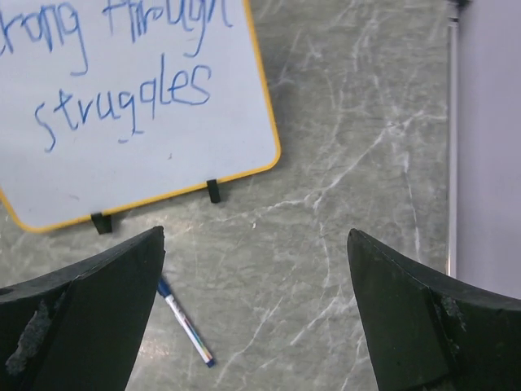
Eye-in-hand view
Straight-line distance, gripper fingertips to the whiteboard located at (134, 103) (millimetres)? Reply in plain English.

Right now, the whiteboard located at (134, 103) is 293 mm from the gripper tips.

Straight-line distance, gripper fingertips to the marker (millimetres)? Reply in plain English.

Right now, the marker is 313 mm from the gripper tips.

